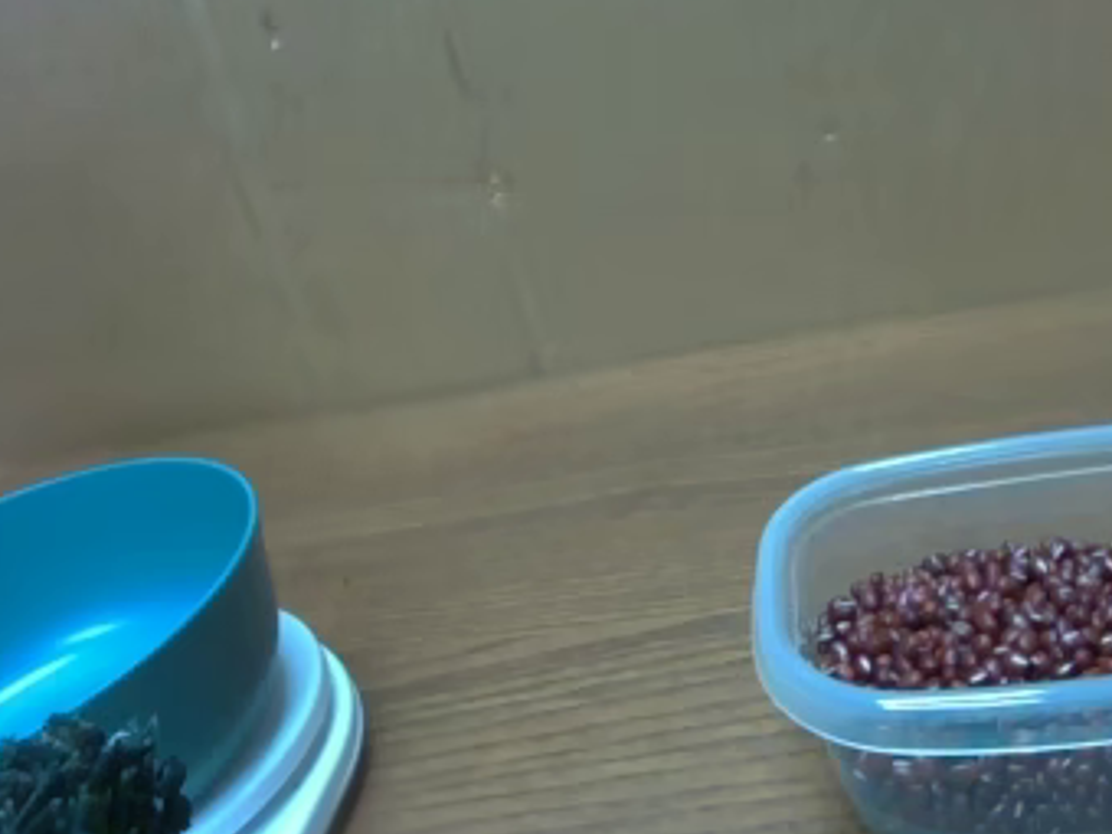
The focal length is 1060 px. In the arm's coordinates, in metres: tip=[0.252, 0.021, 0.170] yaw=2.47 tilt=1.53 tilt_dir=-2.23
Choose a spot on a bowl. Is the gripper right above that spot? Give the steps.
Bowl: at (1028, 770)
Spot straight below the gripper: below the picture
Gap right in the picture ~ 0.057 m
Gap up in the picture ~ 0.116 m
Picture right, in the arm's axes = (cos(yaw), sin(yaw)) = (cos(2.47), sin(2.47)) = (-0.783, 0.622)
Picture up, in the arm's axes = (-sin(yaw), cos(yaw)) = (-0.622, -0.783)
Move = gap right * picture right + gap up * picture up = 0.057 * (-0.783, 0.622) + 0.116 * (-0.622, -0.783) = (-0.117, -0.055) m
Target = tip + move = (0.252, 0.021) + (-0.117, -0.055) = (0.135, -0.034) m
Length of the move = sqrt((-0.117)**2 + (-0.055)**2) = 0.129 m
Lined up (within 0.02 m)? 0.129 >= 0.02, so no
